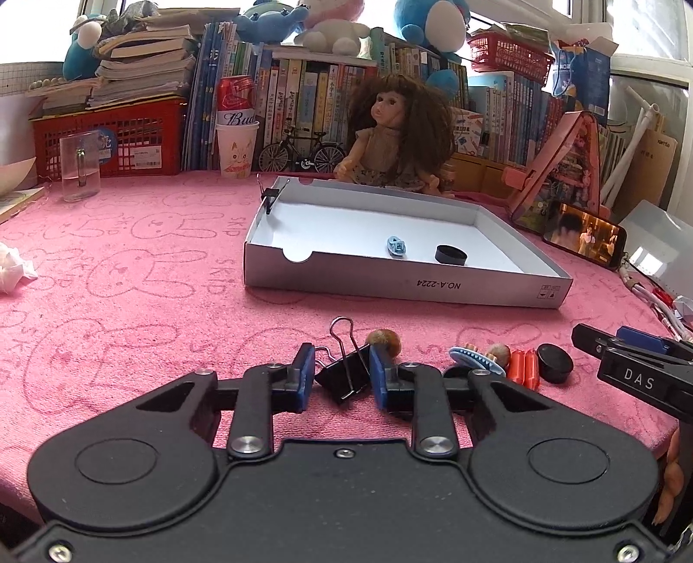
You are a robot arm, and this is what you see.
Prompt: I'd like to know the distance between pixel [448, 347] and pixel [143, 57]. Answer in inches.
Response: 25.7 in

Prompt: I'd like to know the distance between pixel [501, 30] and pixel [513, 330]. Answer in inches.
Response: 28.4 in

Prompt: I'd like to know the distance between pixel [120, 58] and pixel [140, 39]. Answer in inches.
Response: 2.2 in

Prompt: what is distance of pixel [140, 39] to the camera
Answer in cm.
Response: 38.0 cm

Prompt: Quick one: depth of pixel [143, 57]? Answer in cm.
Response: 40.5 cm

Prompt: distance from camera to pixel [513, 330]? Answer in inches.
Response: 9.3 in

